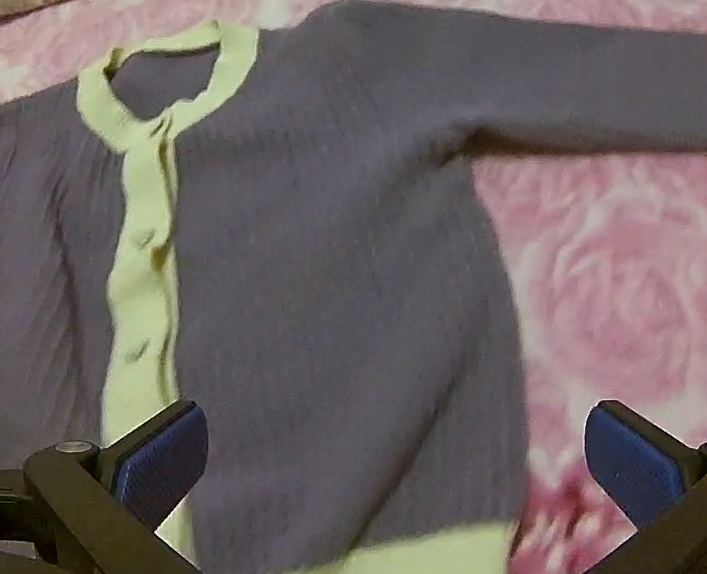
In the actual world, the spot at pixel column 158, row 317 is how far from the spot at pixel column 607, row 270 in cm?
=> Approximately 28.9 centimetres.
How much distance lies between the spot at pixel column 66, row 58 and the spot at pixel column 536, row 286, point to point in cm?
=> Approximately 51.2 centimetres.
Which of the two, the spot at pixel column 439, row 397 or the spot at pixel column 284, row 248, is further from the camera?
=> The spot at pixel column 284, row 248.
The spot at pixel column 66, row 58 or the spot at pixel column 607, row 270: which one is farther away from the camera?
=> The spot at pixel column 66, row 58.
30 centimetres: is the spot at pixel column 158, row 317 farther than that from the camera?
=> Yep.
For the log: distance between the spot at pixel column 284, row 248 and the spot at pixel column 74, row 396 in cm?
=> Approximately 17.0 centimetres.
